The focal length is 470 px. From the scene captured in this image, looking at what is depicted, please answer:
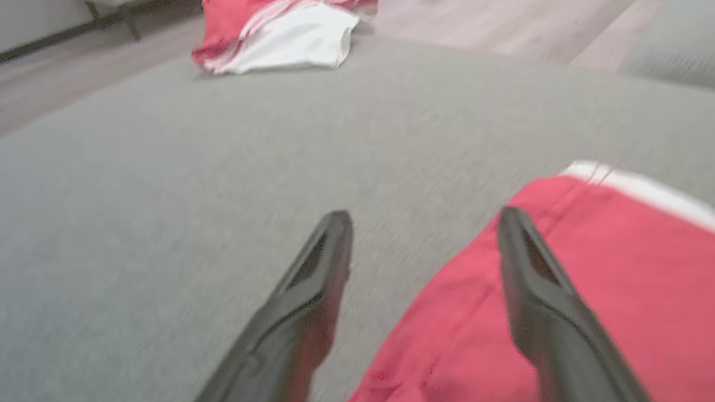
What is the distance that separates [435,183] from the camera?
257mm

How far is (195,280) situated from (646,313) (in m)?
0.20

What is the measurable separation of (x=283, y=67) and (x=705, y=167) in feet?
1.13

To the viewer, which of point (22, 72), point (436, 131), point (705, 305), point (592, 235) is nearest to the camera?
point (705, 305)

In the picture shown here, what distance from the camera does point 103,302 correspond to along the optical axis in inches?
9.89

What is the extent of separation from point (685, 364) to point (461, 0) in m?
1.80

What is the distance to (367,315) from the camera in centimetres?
20.2

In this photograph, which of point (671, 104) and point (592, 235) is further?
point (671, 104)

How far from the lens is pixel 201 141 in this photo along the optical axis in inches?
13.86

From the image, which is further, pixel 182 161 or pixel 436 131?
pixel 182 161

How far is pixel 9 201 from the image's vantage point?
35.4cm

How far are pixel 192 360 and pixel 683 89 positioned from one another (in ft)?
1.17

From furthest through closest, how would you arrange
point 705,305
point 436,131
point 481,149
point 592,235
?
point 436,131
point 481,149
point 592,235
point 705,305

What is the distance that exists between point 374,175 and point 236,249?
3.34 inches

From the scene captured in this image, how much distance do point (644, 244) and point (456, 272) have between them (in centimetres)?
5.9

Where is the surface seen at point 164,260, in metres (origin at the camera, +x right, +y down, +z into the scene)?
(-0.101, 0.031, 0.262)

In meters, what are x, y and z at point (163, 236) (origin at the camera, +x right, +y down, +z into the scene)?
(-0.107, 0.019, 0.277)

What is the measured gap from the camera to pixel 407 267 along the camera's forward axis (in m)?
0.22

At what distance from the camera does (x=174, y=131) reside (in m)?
0.38

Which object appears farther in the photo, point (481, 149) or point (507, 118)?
point (507, 118)

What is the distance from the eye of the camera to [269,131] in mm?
343

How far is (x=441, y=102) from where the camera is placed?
1.095 ft

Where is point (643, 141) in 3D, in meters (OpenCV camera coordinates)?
(0.167, -0.035, 0.254)
